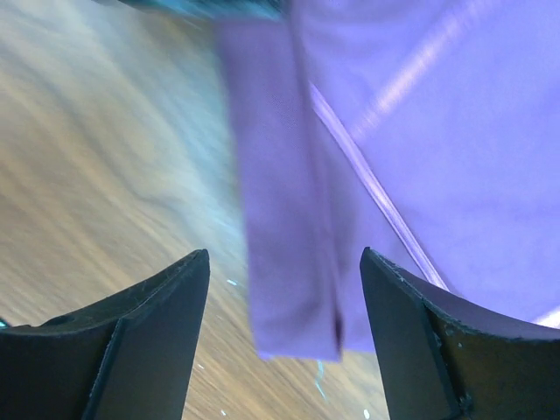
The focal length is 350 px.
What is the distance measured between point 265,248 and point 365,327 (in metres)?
0.088

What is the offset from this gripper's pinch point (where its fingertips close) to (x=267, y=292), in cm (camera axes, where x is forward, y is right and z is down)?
(7.7, -1.2, 3.3)

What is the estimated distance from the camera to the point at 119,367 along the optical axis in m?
0.071

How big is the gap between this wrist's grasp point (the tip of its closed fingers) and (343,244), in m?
0.071

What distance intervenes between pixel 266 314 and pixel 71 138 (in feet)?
0.526

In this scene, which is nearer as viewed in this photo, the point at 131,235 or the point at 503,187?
the point at 503,187

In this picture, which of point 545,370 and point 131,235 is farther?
point 131,235

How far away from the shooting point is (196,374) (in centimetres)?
25.6

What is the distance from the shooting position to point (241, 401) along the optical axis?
264 mm

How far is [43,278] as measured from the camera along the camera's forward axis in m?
0.230

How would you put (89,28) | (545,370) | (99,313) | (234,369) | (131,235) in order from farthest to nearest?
(234,369) > (131,235) > (89,28) > (99,313) > (545,370)

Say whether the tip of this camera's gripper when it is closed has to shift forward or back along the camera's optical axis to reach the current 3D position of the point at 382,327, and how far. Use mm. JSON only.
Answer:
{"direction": "back", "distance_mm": 32}

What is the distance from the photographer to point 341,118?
185mm

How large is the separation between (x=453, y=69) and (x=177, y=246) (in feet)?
0.608

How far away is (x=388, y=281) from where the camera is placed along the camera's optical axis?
110 mm

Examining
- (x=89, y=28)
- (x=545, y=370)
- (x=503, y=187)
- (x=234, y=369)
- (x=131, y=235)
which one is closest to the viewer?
(x=545, y=370)

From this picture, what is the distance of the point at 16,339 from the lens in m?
0.045

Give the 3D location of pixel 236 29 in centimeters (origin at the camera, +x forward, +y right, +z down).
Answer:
(17.1, -2.5, -9.3)

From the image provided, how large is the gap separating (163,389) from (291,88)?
0.485ft

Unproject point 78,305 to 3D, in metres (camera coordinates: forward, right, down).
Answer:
(0.237, -0.145, 0.063)

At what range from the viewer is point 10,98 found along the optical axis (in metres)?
0.188

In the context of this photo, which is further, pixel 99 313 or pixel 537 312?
pixel 537 312

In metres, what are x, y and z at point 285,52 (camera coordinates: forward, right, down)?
(0.174, -0.001, -0.083)

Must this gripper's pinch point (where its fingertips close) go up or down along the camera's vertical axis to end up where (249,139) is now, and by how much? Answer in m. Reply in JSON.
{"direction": "up", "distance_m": 0.060}

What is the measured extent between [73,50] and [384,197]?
18.5 centimetres

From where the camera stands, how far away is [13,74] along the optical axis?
18.3 cm

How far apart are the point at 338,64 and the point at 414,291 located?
12.7 cm
